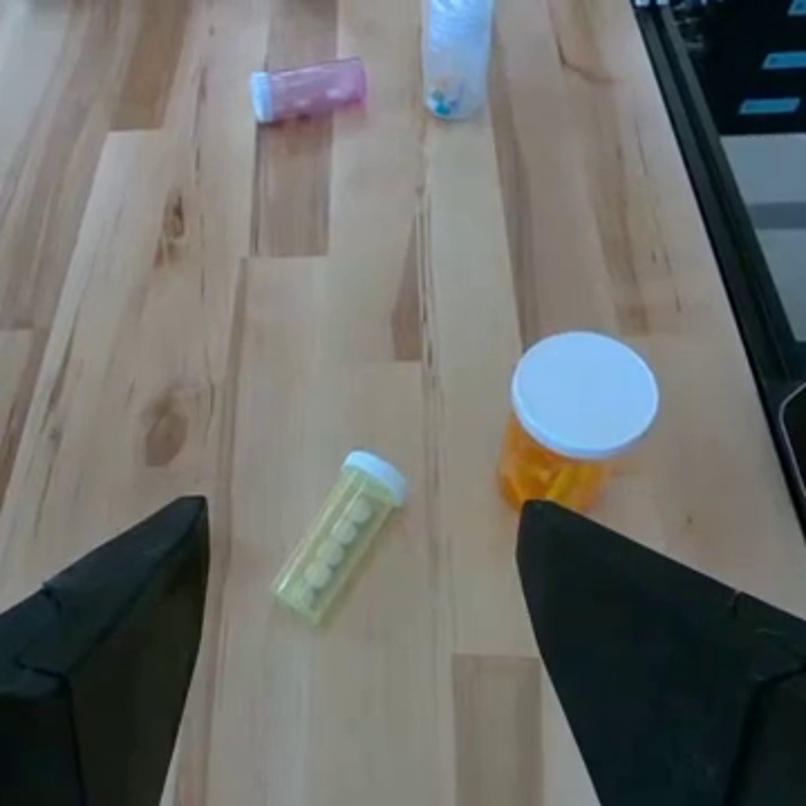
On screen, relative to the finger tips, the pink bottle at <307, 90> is higher.
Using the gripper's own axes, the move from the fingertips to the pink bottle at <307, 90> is 1.3cm left, 8.5cm up and 34.3cm forward.
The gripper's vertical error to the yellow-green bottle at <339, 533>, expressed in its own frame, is 8.7cm down.
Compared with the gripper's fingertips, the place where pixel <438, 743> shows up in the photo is lower.
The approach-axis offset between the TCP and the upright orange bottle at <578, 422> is 11.6cm.
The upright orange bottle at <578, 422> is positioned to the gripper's right.
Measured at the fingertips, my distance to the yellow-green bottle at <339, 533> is 17.7cm.
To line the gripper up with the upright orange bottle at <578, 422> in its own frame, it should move 7.3cm right and 2.6cm down.
